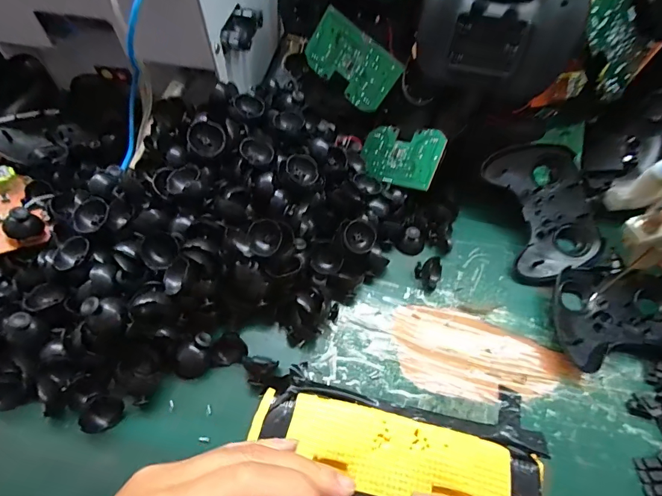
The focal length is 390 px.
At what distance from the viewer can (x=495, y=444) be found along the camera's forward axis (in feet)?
0.836

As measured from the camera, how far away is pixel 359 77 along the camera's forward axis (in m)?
0.377

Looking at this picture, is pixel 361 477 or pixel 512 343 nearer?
pixel 361 477

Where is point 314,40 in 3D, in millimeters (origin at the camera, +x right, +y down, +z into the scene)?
(-15, -202, 379)

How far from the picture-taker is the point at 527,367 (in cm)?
30.0

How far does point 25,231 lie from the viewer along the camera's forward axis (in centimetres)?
32.3

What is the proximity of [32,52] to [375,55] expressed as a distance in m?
0.345

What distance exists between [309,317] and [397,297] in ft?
0.258

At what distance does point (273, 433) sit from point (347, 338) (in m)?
0.090

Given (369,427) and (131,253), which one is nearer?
(369,427)

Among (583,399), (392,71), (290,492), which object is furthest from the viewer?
(392,71)

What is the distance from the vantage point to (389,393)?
0.286 meters

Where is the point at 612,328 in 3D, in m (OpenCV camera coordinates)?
(0.233, 0.067, 0.312)

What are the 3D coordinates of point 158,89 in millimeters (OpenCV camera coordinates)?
(-154, -142, 352)

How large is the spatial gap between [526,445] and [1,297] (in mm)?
411

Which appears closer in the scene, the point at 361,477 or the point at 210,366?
the point at 361,477

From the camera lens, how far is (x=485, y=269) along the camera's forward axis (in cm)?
34.7

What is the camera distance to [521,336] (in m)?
0.313

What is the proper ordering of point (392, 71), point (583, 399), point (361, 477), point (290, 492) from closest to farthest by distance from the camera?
point (290, 492) < point (361, 477) < point (583, 399) < point (392, 71)

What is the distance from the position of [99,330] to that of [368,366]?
7.70 inches

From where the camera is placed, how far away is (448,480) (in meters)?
0.244

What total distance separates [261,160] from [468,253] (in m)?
0.206

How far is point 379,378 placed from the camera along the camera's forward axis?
0.293 metres
